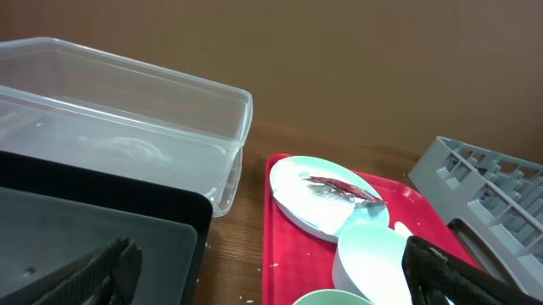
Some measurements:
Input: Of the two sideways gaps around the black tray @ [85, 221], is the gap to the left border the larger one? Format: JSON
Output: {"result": "no"}
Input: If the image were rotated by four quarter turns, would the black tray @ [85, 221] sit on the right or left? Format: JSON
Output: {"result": "left"}
